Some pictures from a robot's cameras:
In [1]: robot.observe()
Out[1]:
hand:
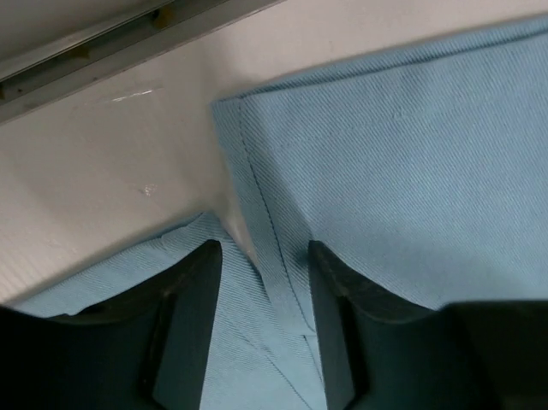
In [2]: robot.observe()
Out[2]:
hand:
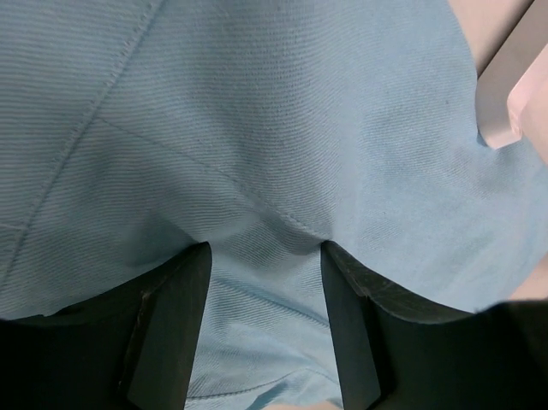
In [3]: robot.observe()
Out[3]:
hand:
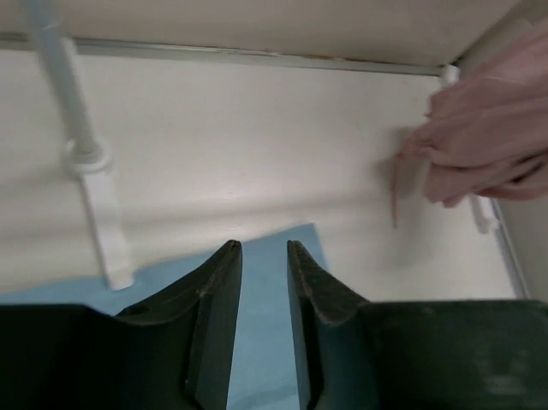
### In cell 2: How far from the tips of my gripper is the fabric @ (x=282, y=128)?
5.5 cm

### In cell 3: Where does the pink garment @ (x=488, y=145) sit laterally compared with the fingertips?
right 27.9 cm

